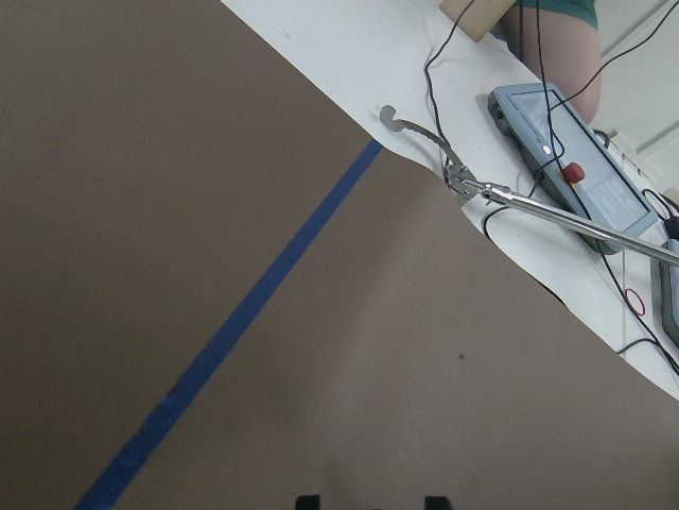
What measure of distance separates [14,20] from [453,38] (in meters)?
0.701

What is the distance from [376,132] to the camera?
564 millimetres

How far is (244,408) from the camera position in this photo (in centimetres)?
21.6

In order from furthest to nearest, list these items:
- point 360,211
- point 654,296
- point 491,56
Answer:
point 491,56 > point 654,296 > point 360,211

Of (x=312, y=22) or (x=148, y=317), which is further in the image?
(x=312, y=22)

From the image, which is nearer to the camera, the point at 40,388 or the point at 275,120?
the point at 40,388

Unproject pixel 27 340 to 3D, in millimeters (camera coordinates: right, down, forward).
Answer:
(-118, 31, 186)

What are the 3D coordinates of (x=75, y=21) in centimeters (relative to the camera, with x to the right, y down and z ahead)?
(-14.8, -13.2, 27.4)

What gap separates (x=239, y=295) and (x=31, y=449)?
10.4 cm

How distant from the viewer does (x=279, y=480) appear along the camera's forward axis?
0.686 feet

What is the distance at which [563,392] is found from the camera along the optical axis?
339mm

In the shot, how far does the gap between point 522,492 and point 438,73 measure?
0.596 m

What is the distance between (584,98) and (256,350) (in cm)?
97.7

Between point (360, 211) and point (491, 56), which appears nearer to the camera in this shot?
point (360, 211)

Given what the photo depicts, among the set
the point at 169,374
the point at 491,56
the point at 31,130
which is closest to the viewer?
the point at 169,374

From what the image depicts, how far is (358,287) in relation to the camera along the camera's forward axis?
0.286 meters

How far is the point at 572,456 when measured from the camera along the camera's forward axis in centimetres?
31.2

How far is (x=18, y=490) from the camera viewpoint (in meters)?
0.163

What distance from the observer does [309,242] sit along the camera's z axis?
0.931 ft

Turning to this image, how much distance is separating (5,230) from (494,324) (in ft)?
0.930

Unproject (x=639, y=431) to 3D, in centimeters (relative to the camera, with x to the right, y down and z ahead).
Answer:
(22.1, 12.8, 36.2)

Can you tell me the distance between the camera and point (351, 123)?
363 millimetres

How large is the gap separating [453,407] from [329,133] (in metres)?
0.197
